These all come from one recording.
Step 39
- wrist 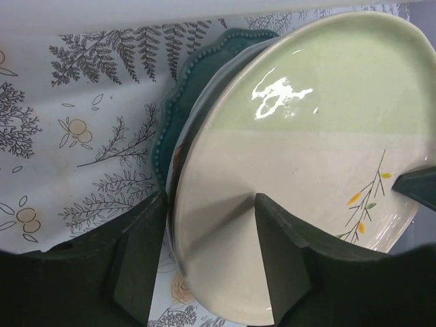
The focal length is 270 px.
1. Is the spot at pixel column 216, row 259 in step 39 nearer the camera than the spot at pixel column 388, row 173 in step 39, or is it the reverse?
The spot at pixel column 216, row 259 in step 39.
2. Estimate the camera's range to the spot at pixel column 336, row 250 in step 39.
2.8 inches.
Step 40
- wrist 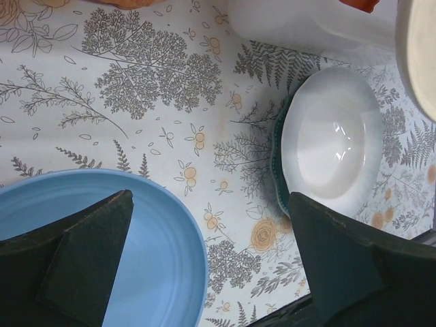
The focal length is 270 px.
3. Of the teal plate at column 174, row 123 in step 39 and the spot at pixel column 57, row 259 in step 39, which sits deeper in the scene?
The teal plate at column 174, row 123 in step 39.
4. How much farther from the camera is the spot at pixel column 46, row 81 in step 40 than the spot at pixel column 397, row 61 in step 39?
1.5 inches.
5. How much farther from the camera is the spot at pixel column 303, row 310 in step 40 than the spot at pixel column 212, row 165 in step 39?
9.5 inches.
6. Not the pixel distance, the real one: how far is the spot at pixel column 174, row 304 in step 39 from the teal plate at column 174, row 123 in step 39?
6.4 inches.
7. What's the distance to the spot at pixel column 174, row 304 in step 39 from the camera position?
9.3 inches.
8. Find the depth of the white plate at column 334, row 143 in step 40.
13.7 inches.
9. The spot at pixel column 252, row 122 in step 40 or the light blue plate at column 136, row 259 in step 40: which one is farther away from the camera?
The spot at pixel column 252, row 122 in step 40.
